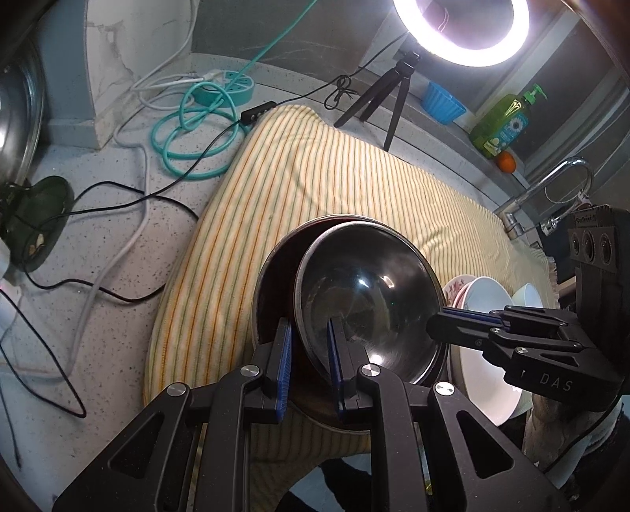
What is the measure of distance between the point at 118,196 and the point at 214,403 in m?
0.272

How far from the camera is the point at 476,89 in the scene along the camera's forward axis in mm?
414

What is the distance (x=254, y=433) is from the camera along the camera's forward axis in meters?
0.148

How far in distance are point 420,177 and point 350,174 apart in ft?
0.522

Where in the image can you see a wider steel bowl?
[275,284]

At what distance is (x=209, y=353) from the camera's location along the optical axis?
0.162m

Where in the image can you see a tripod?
(374, 102)

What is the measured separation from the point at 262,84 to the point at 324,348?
50.8cm

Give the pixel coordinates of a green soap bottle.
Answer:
(507, 122)

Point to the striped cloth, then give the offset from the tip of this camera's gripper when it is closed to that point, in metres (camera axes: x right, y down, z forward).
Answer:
(315, 177), offset (0.006, -0.134, 0.143)

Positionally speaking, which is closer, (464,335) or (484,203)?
(464,335)

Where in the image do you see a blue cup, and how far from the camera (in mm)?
(441, 102), 391 mm

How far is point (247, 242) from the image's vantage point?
212 millimetres

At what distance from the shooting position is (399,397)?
64 millimetres

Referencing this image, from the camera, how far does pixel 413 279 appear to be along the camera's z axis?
17.0 centimetres

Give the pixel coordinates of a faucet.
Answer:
(539, 183)

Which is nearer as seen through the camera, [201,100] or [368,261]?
[368,261]

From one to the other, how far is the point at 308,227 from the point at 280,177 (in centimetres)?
13.0

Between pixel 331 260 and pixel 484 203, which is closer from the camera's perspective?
pixel 331 260

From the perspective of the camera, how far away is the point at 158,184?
0.233 m

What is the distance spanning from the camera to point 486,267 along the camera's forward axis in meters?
0.332

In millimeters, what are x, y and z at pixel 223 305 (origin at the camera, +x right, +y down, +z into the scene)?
(-69, 34, 182)

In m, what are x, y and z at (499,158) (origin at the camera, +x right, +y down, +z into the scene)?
(0.544, -0.297, 0.494)
